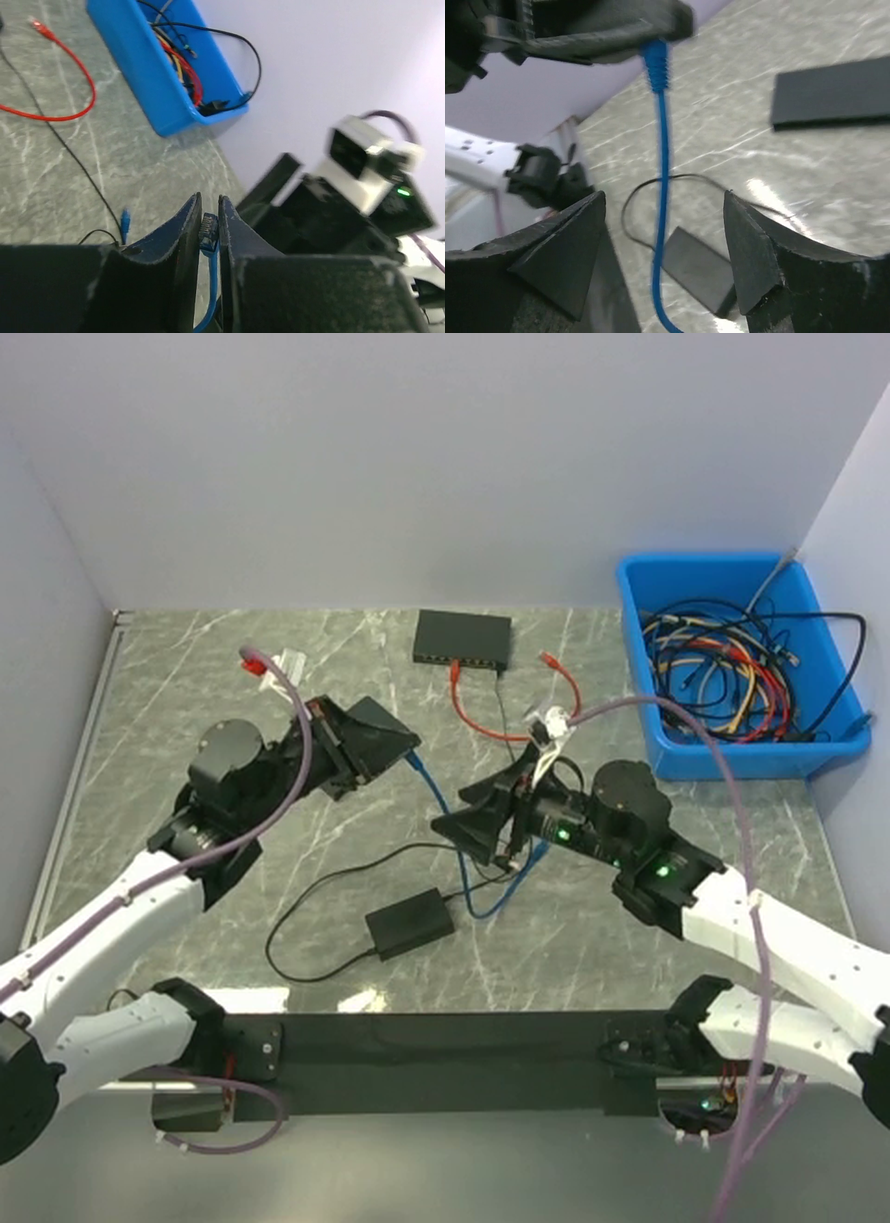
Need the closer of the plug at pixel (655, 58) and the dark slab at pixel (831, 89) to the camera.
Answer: the plug
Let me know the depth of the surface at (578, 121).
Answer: 735 millimeters
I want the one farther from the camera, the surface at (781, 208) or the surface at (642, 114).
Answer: the surface at (642, 114)
